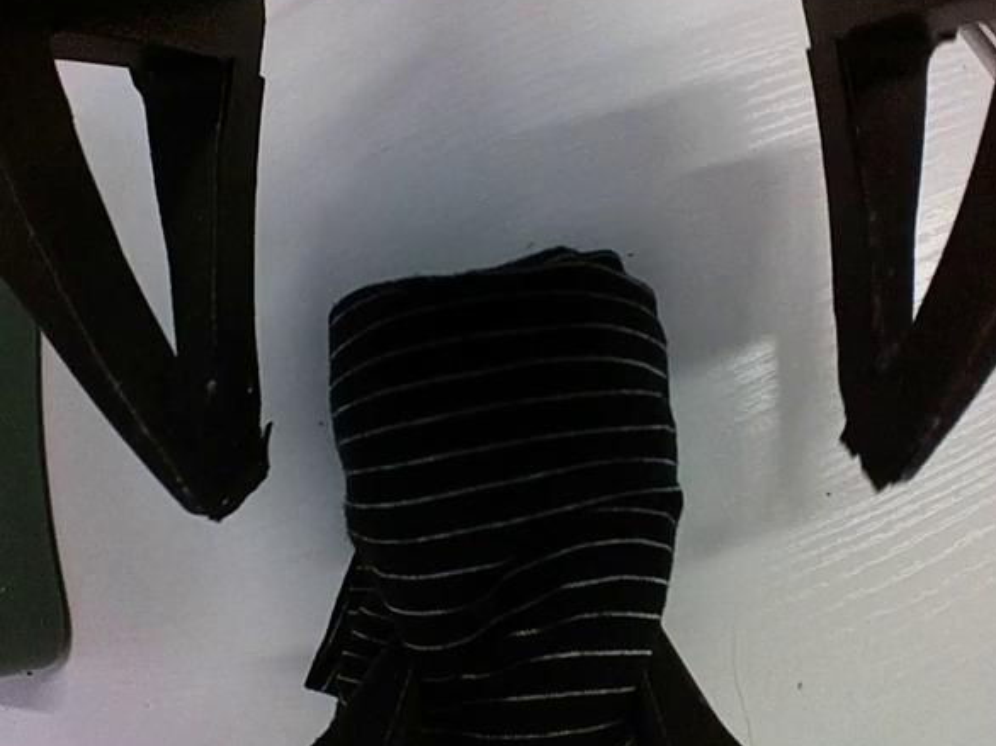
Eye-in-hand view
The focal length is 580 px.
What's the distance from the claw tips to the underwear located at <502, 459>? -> 42mm
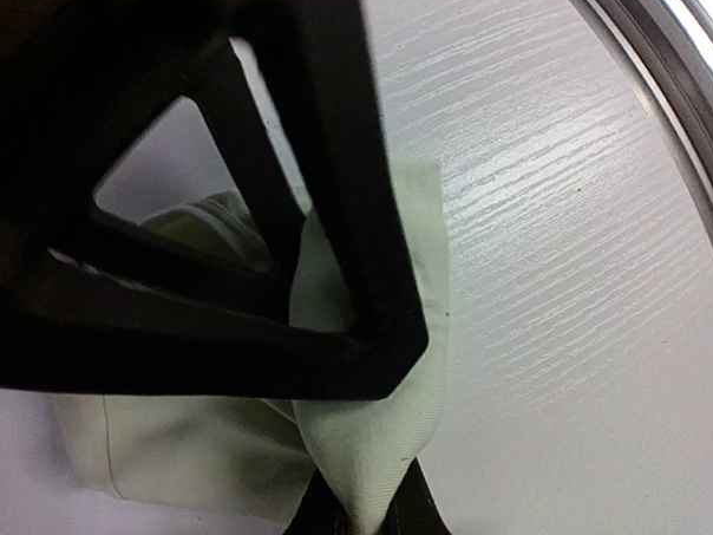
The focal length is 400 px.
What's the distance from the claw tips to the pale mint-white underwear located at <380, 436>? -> 27mm
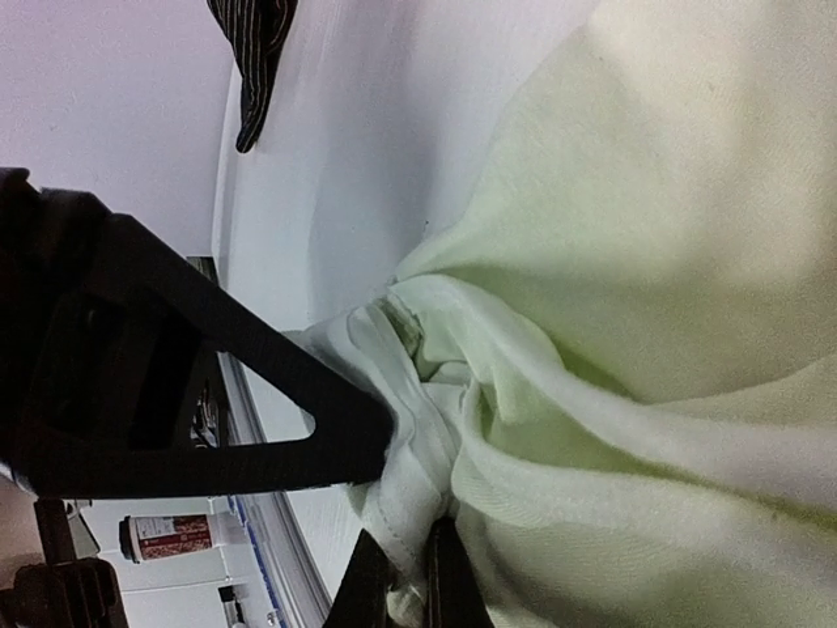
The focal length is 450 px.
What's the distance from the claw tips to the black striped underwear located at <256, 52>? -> 275mm
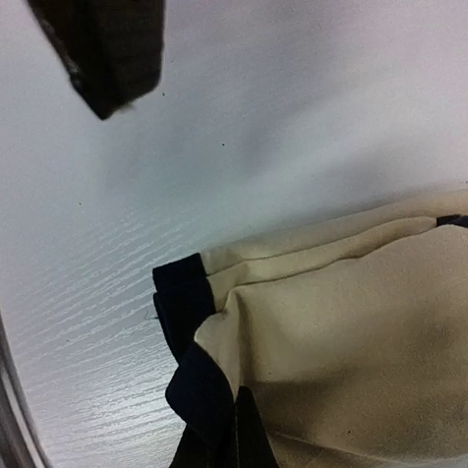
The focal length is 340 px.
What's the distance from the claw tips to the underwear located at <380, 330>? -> 52mm
